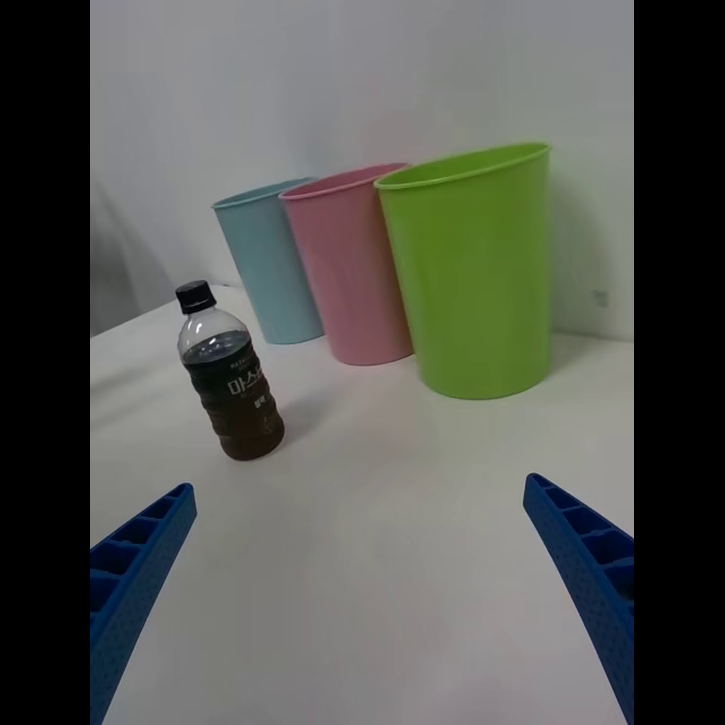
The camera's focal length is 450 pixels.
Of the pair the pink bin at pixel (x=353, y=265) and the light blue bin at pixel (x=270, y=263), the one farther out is the light blue bin.
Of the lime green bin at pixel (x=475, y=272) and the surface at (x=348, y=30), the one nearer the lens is the lime green bin at pixel (x=475, y=272).
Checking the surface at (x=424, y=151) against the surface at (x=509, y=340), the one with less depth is the surface at (x=509, y=340).
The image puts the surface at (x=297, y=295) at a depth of 26.0 inches.
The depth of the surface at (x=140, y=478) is 18.9 inches.
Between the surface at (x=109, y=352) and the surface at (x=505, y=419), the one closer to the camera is the surface at (x=505, y=419).
